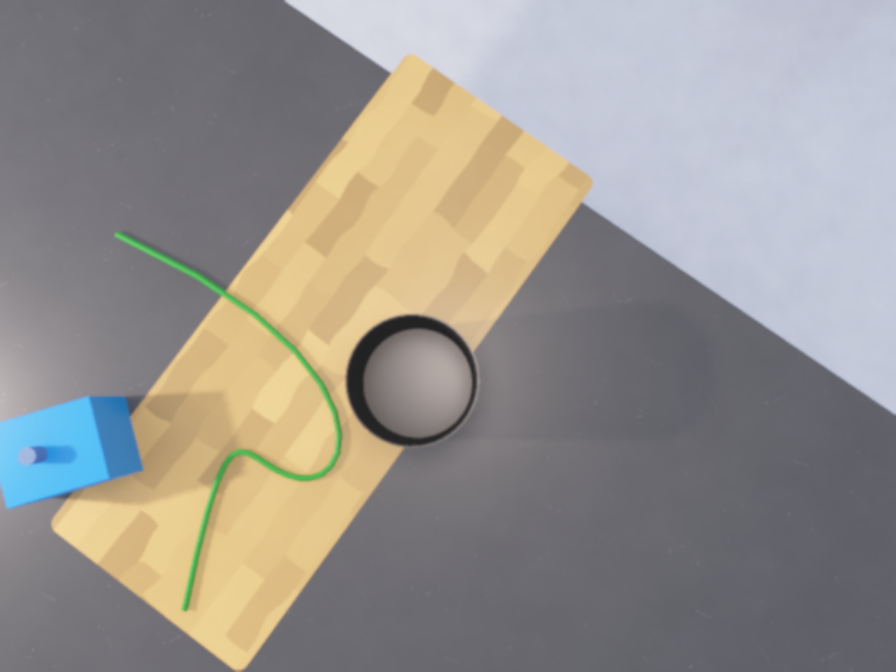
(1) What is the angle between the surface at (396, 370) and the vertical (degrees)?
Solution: 90
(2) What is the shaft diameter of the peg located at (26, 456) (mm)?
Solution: 13
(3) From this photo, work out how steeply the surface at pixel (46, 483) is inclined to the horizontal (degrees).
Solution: 0
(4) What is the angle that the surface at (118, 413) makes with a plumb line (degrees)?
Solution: 0
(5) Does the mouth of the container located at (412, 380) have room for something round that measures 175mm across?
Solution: no
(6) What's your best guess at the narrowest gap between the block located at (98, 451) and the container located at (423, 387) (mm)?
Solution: 198
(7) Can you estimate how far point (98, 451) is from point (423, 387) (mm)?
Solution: 261
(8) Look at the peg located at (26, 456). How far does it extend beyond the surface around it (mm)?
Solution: 15
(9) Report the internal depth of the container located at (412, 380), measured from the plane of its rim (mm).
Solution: 90
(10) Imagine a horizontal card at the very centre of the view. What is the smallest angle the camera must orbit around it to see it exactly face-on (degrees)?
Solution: 5
